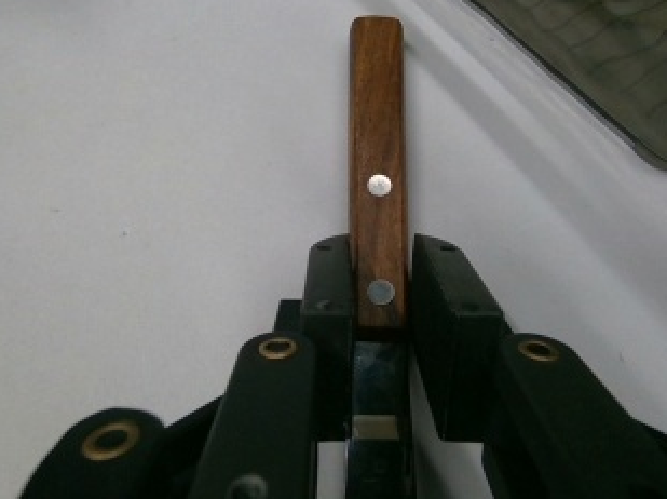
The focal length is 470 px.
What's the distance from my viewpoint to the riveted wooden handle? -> Around 122 millimetres.
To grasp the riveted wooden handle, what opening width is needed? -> Around 11 millimetres.
